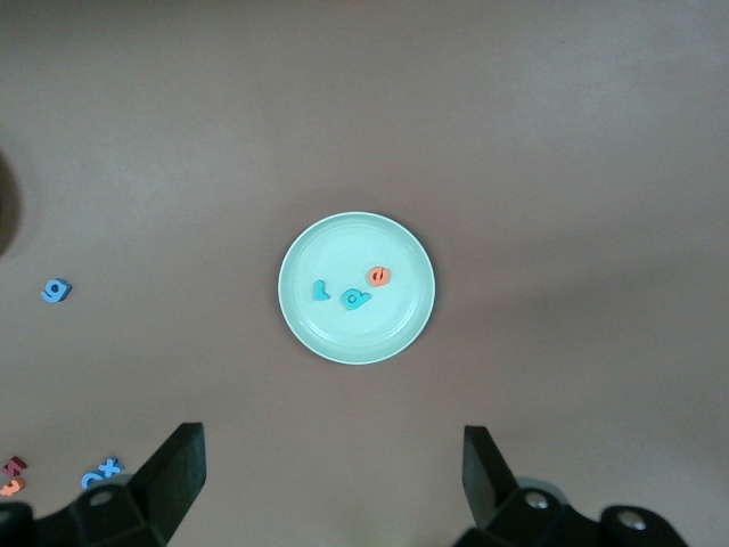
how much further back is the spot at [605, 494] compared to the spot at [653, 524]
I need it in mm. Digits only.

556

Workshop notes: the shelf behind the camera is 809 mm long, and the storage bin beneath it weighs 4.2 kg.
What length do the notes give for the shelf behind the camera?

The notes give the shelf's length as 809 mm.

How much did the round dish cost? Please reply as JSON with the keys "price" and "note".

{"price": null, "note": "The photo can't show what the dish cost."}

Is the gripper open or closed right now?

The gripper is open, with a wide gap between its two dark fingers.

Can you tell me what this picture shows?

A robot's dark gripper fingers reach in over a plain grey-brown surface, where a pale turquoise plate holds a few small colourful letter-like pieces and more such pieces lie off to the left.

